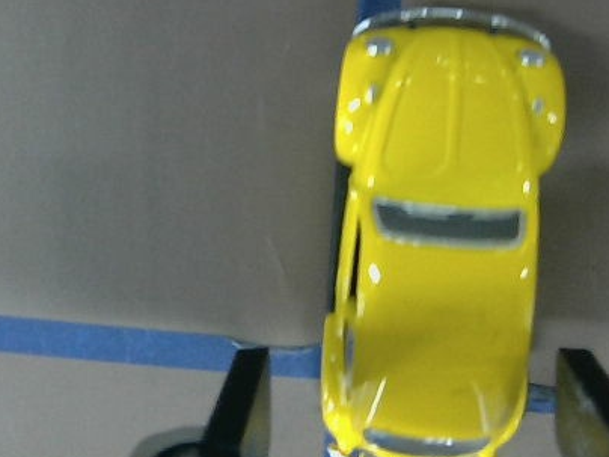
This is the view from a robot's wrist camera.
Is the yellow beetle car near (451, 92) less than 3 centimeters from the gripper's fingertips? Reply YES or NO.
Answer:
NO
